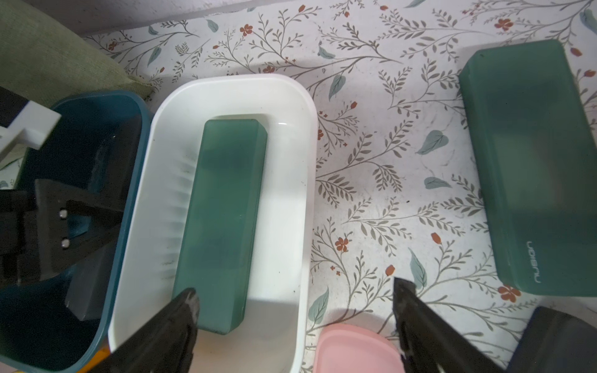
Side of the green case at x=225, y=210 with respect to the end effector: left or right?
Left.

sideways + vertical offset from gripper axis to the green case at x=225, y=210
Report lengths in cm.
7.3 centimeters to the left / 3.0 centimeters down.

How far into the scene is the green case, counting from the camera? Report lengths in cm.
~21.2 centimeters.

